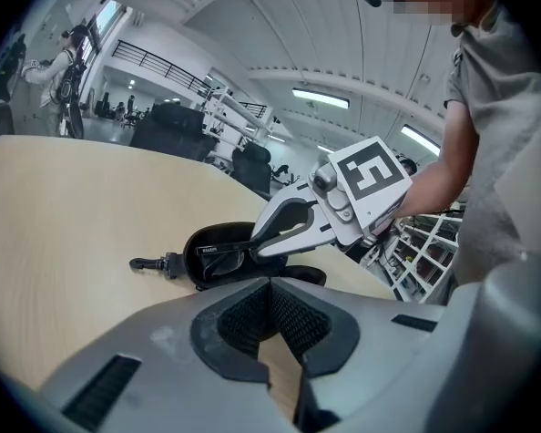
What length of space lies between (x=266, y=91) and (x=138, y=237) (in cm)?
452.5

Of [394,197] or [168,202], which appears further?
[168,202]

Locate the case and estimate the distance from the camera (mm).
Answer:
(210,234), 152 mm

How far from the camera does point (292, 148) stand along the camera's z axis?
5.062 metres

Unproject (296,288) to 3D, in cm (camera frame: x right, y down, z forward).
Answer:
(1.8, 5.1, 9.1)

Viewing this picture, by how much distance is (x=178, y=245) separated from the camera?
16.5 cm

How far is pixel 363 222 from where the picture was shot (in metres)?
0.113

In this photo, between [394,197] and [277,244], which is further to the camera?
[277,244]

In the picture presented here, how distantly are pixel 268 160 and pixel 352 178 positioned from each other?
1.343m

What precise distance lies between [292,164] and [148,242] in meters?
5.570

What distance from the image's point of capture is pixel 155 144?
1.975 feet

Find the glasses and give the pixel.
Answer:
[210, 256]

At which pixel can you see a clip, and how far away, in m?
[150,264], 0.111 m

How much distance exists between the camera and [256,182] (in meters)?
1.259

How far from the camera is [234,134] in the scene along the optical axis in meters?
4.876

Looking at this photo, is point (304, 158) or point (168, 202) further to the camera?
point (304, 158)

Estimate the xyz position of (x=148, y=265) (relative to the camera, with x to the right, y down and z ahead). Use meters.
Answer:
(-0.125, 0.052, 0.109)

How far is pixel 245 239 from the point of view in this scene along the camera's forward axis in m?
0.194

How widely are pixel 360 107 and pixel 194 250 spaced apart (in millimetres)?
3505

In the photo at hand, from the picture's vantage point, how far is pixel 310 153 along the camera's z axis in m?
4.879
